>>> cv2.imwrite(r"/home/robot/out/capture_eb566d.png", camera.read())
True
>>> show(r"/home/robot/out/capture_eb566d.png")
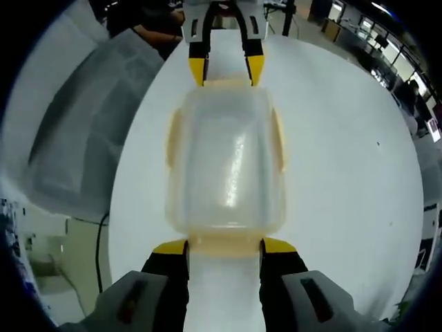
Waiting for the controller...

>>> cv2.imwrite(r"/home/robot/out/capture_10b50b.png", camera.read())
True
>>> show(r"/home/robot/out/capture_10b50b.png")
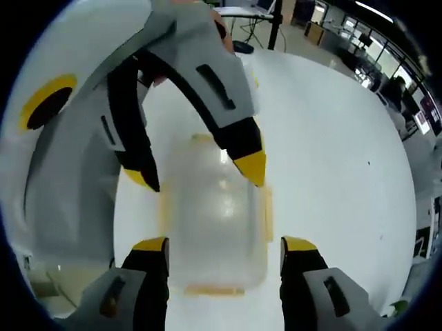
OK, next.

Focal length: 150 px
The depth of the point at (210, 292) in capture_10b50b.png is 16.3cm.
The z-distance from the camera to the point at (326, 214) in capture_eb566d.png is 17.9cm.
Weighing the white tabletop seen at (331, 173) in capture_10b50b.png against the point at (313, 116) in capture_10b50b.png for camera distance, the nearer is the white tabletop seen at (331, 173) in capture_10b50b.png.
